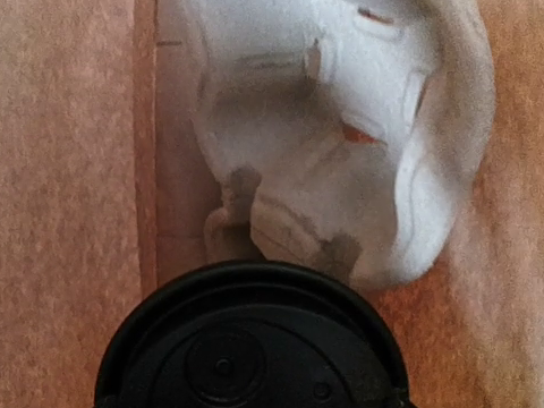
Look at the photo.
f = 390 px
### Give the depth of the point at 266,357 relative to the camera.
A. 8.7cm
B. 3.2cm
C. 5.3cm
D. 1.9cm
A

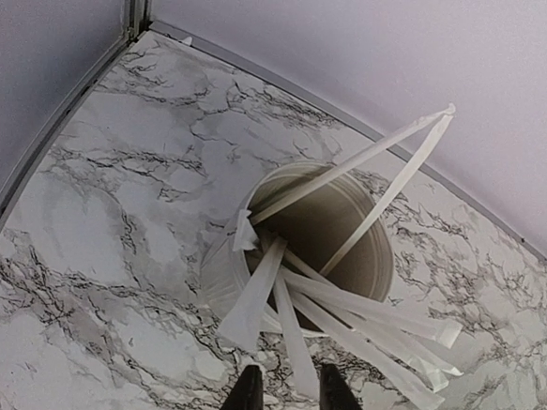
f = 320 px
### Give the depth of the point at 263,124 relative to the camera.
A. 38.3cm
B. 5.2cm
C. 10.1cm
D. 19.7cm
A

